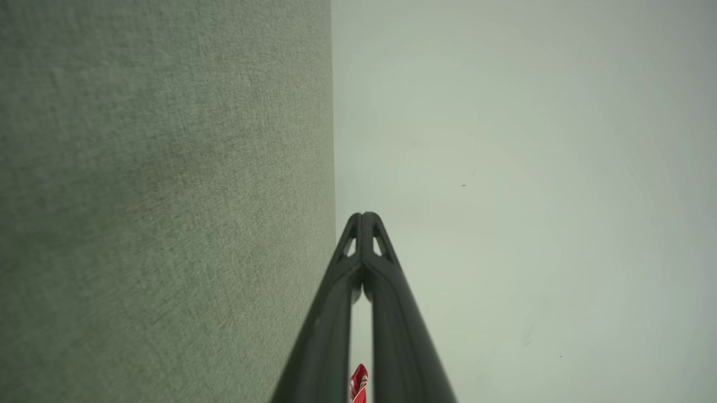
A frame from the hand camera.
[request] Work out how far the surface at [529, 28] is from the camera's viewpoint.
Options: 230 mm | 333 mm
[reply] 333 mm
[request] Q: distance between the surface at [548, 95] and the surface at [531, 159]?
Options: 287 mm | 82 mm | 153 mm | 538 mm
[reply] 82 mm
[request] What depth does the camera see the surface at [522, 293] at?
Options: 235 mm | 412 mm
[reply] 412 mm
